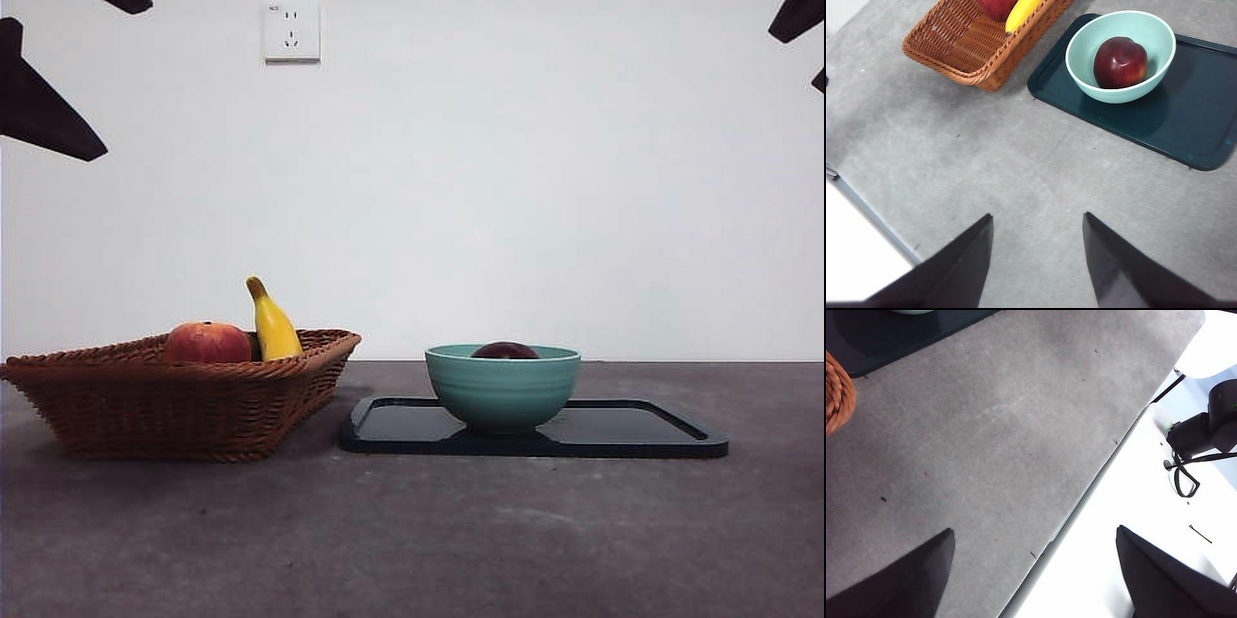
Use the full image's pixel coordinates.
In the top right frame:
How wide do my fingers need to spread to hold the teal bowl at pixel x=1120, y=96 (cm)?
Close to 12.0 centimetres.
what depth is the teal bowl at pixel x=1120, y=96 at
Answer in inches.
It's about 12.4 inches away.
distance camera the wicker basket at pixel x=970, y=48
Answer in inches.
19.2 inches, roughly.
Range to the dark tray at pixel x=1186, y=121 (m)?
That's 0.327 metres.
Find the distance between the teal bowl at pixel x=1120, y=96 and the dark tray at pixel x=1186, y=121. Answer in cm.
Roughly 8.3 centimetres.
